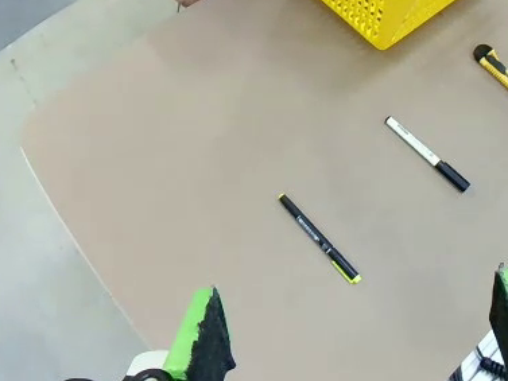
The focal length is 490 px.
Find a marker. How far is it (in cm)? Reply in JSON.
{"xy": [307, 226], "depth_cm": 55.2}
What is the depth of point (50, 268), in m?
1.28
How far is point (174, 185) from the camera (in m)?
0.56
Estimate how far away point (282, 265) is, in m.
0.53
